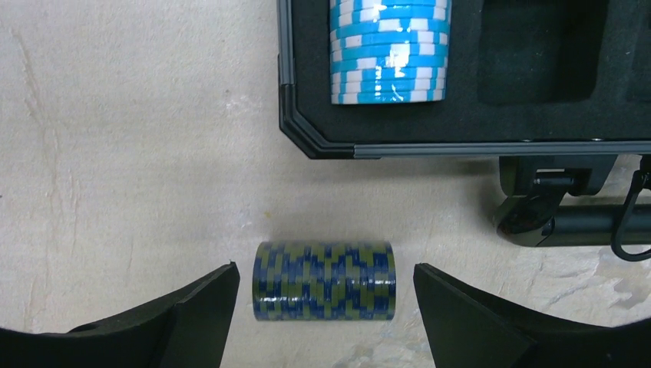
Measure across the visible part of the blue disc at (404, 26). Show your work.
True size ≈ 3.7 cm
Endpoints: (331, 31), (449, 24)
Apparent size = sqrt((449 - 331)^2 + (31 - 24)^2) = 118 px
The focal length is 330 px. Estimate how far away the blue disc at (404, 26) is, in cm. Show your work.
Distance = focal length * true size / apparent size = 330 * 3.7 / 118 = 10.3 cm
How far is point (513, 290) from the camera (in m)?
0.195
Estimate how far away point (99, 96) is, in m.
0.167
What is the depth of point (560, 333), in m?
0.059
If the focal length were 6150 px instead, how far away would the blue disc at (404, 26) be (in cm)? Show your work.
Distance = focal length * true size / apparent size = 6150 * 3.7 / 118 = 192.8 cm
